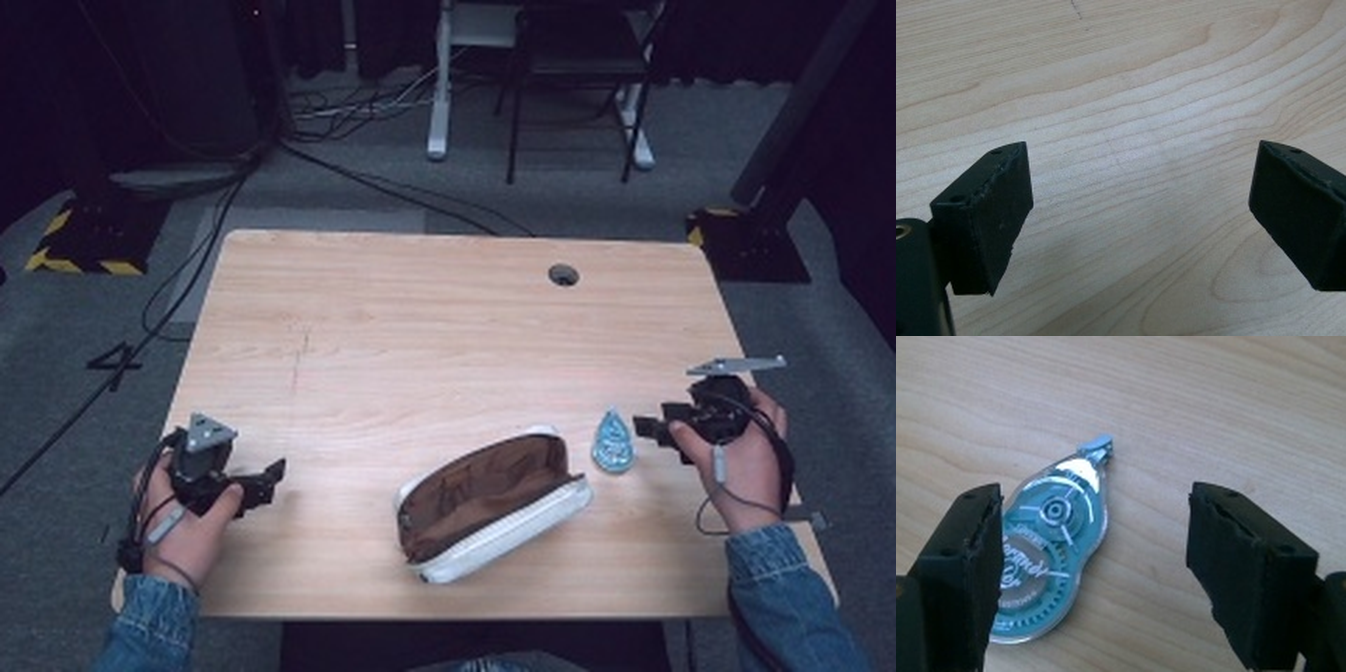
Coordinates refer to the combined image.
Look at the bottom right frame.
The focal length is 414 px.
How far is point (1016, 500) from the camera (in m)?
0.167
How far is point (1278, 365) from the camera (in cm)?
19.1
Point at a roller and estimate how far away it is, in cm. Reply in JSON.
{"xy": [1054, 542], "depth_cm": 16.4}
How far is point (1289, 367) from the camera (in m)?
0.190
